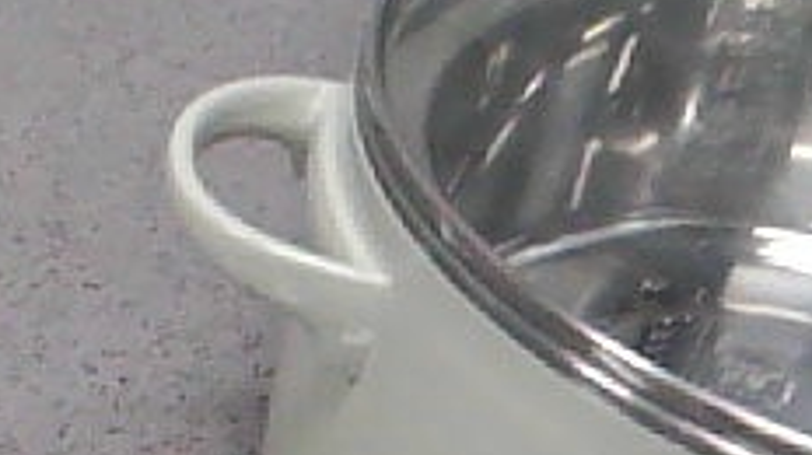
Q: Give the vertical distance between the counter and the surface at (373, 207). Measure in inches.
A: 5.0 inches
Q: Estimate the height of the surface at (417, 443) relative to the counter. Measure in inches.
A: 3.9 inches
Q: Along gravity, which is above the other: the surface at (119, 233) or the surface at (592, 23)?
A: the surface at (592, 23)
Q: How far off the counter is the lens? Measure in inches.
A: 11.9 inches
